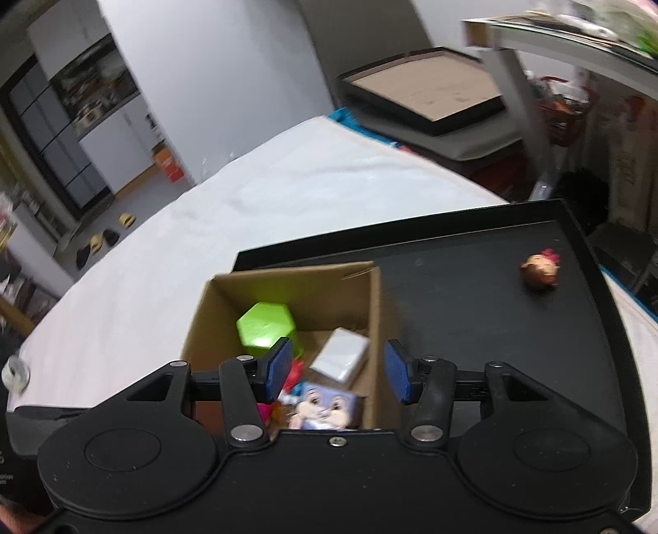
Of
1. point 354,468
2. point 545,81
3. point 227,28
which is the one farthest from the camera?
point 227,28

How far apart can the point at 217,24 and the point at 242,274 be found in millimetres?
1585

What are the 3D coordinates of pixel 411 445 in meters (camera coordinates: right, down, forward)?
(0.015, 0.035, 0.053)

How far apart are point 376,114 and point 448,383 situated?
740 millimetres

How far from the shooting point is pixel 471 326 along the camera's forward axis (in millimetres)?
278

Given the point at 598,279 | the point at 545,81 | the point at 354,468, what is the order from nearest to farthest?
the point at 354,468 < the point at 598,279 < the point at 545,81

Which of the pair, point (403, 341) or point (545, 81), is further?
point (545, 81)

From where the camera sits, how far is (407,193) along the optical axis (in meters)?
0.431

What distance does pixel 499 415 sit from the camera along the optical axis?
5.8cm

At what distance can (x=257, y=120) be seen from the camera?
4.955ft

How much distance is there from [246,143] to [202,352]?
158.4 cm

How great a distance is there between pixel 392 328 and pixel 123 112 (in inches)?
114.26

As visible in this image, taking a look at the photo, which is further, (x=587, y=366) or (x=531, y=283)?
(x=531, y=283)

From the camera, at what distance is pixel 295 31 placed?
1.288 metres

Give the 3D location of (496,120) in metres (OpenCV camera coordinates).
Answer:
(0.358, -0.340, 0.564)

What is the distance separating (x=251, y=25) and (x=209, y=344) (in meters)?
1.660

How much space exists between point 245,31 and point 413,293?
1.626 metres

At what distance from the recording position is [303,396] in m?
0.234

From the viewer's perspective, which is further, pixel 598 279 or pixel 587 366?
pixel 598 279

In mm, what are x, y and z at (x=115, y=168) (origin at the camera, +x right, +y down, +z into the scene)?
(-2033, -937, 2142)

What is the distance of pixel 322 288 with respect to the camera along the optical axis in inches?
10.25

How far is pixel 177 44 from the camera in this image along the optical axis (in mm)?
1048

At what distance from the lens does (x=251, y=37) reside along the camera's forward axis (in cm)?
121.2
